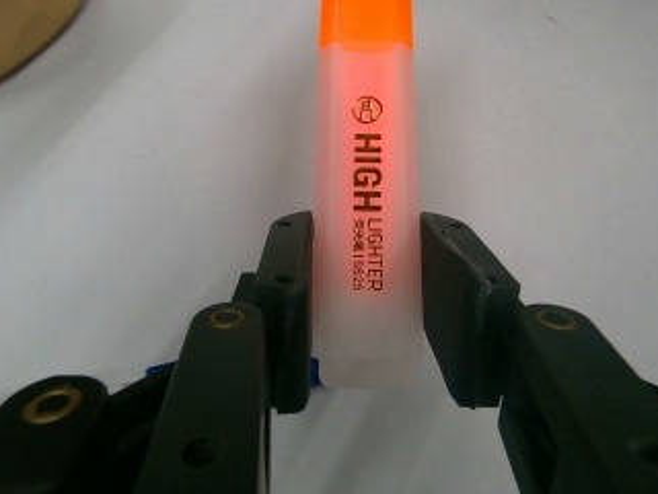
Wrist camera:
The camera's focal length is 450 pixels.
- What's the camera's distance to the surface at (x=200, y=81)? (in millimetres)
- 168 millimetres
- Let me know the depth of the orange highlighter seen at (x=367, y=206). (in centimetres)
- 9.3 centimetres
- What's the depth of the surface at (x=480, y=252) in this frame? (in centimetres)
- 8.5 centimetres
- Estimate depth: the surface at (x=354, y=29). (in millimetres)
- 95 millimetres
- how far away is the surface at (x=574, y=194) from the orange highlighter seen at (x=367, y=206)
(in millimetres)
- 107 millimetres
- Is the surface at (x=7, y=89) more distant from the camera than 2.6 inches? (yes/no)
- Yes
